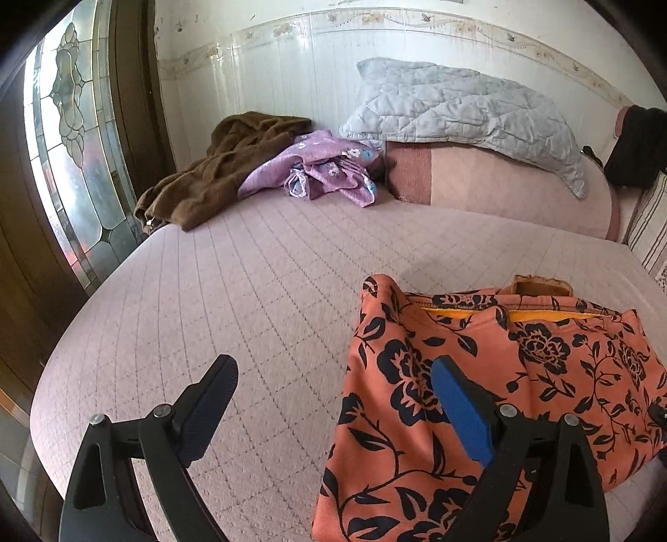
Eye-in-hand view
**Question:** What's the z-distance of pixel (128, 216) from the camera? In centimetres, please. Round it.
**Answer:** 67 cm

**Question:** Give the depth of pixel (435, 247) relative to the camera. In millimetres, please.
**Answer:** 379 mm

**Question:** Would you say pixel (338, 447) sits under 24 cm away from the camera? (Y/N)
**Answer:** Y

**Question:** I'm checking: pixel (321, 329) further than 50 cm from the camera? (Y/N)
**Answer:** N

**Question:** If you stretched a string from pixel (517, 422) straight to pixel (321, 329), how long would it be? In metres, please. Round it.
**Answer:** 0.22 m

